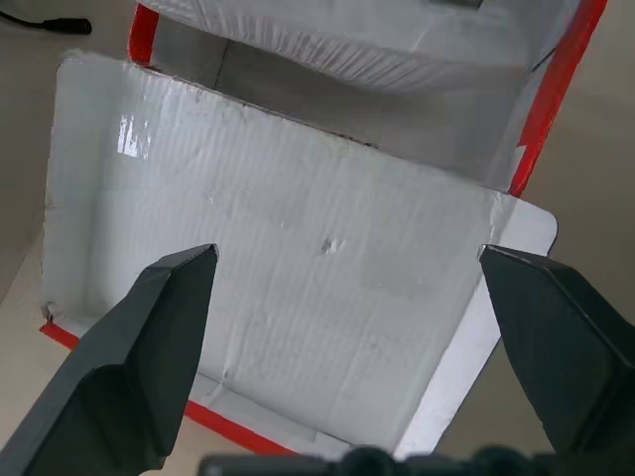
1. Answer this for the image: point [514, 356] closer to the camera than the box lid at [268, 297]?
yep
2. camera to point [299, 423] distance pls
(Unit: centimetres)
roughly 20.8 cm
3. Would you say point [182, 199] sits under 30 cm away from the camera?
yep
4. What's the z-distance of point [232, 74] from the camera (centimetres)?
roughly 26.6 cm
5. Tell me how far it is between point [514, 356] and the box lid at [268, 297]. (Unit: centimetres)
roughly 12.1 cm
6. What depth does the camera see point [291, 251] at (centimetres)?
roughly 17.8 cm
